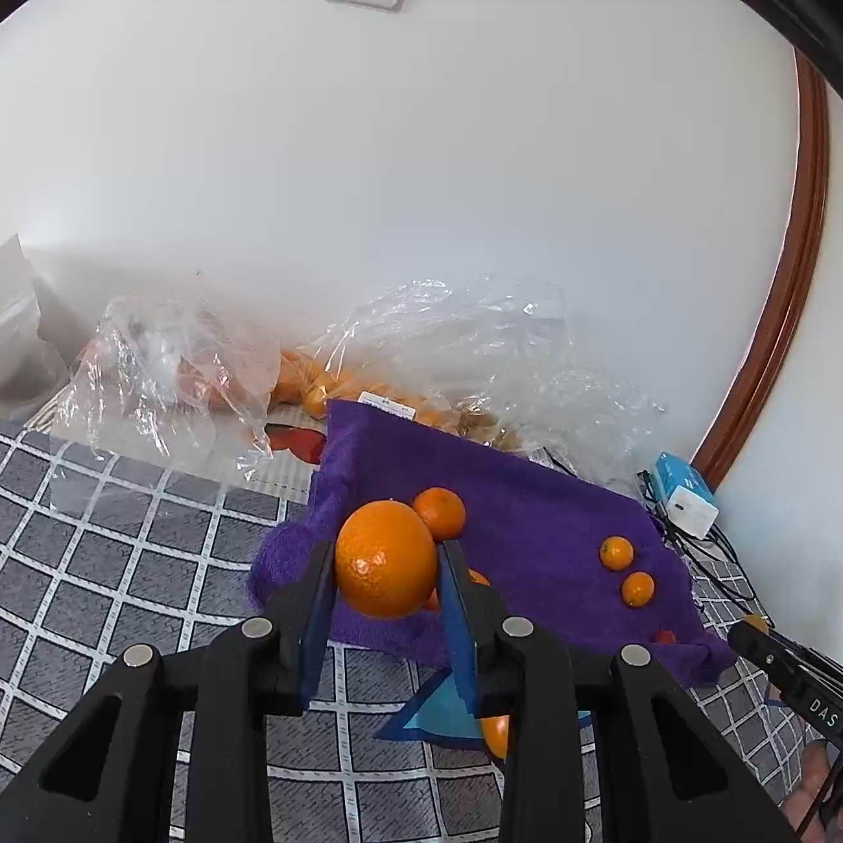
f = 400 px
Operator: If someone wrongly assumed the round orange near (386, 566) and the dull orange fruit near (617, 551) were equally far from the camera, would they overestimate or underestimate how big the dull orange fruit near (617, 551) is compared with the round orange near (386, 566)?
Robot: underestimate
Operator: Suppose a robot must pull the dull orange fruit near (617, 551), not push it, so it ends up further off-centre in the image. Which side of the dull orange fruit near (617, 551) should the gripper hold, right or left?
Robot: right
Operator: If the frame were rotated by one half-turn, where would the dull orange fruit near (617, 551) sit relative to the round orange near (386, 566), right or left?
Robot: left
